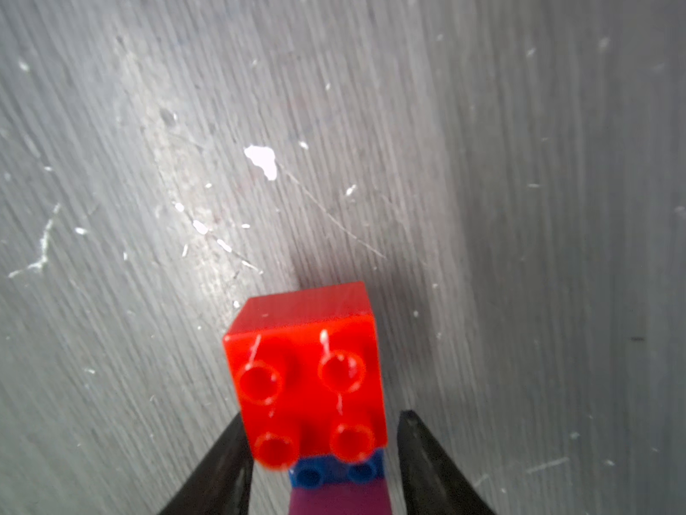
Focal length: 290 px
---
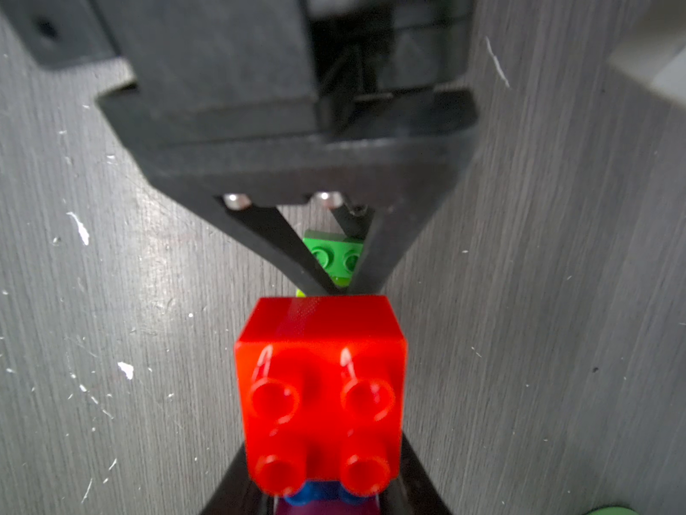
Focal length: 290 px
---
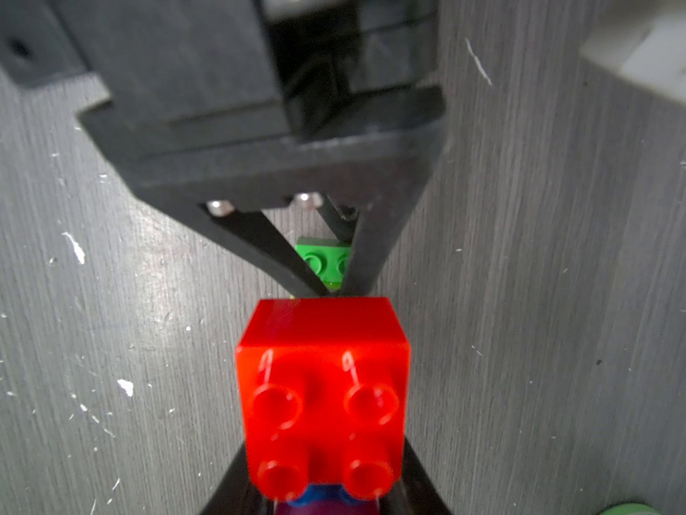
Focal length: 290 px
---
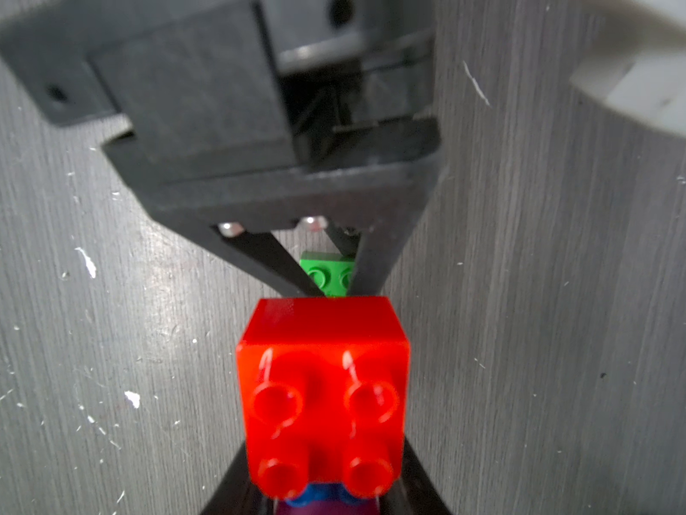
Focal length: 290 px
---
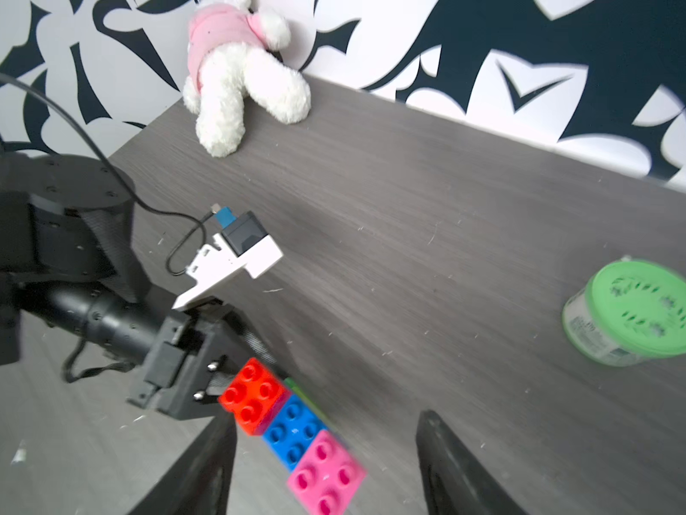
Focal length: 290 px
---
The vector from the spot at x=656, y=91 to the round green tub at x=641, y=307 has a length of 235 mm.
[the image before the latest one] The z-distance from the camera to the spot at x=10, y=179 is 138 mm.
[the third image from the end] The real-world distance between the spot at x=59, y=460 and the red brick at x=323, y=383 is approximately 217 mm.
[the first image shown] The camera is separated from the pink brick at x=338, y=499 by 82 mm.
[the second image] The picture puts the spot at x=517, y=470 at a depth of 195 mm.
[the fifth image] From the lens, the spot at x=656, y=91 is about 304 mm away.
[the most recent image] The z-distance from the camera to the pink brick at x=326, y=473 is 153 mm.
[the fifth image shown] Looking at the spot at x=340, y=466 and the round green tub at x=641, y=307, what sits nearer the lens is the spot at x=340, y=466.
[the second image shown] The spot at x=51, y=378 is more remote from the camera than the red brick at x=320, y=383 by 101 mm.
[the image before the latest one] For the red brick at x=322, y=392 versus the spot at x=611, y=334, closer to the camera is the red brick at x=322, y=392.
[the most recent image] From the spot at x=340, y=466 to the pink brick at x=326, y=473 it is 9 mm.
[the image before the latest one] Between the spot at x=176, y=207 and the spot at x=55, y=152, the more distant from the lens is the spot at x=55, y=152.
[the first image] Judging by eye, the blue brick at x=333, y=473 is 85 mm from the camera.
